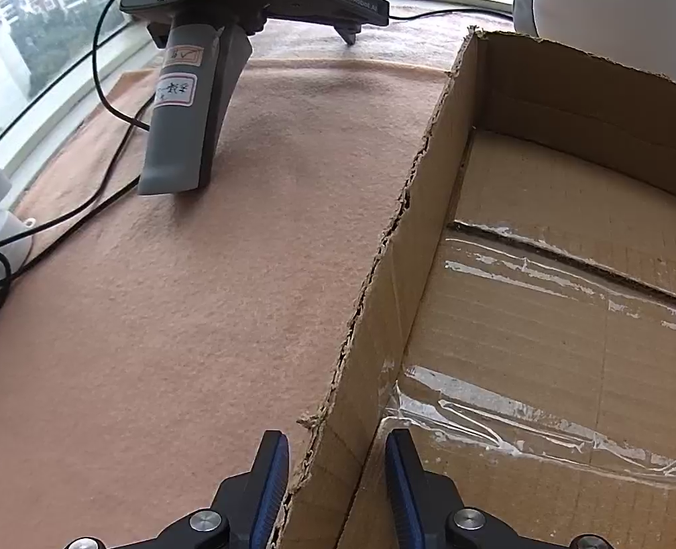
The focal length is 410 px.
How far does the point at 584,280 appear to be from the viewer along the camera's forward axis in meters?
0.15

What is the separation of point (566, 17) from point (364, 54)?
0.511 ft

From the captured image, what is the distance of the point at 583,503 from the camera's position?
0.10 metres

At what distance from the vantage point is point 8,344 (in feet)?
0.55

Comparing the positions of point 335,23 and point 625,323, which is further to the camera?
point 335,23

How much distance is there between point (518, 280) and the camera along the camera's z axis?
0.500 ft

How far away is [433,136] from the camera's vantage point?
0.12m

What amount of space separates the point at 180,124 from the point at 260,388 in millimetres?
130

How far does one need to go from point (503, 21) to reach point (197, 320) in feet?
1.23

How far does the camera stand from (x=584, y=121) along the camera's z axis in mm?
175

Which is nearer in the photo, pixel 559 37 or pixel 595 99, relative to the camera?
pixel 595 99

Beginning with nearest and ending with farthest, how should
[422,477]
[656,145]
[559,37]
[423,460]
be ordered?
1. [422,477]
2. [423,460]
3. [656,145]
4. [559,37]

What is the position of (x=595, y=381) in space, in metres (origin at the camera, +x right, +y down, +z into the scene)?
(0.094, 0.035, 0.125)

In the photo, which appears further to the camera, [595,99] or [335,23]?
[335,23]

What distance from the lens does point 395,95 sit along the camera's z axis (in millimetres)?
237

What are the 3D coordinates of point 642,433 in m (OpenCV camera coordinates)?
(0.112, 0.053, 0.111)

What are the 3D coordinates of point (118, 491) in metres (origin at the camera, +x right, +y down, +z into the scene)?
(-0.084, 0.079, 0.123)

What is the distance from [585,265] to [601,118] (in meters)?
0.08

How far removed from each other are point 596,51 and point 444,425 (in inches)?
11.00

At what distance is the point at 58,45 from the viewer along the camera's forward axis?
0.29m

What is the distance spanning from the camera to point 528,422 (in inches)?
4.75

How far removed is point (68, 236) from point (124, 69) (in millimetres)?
220

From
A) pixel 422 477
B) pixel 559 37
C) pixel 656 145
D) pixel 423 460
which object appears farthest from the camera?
pixel 559 37
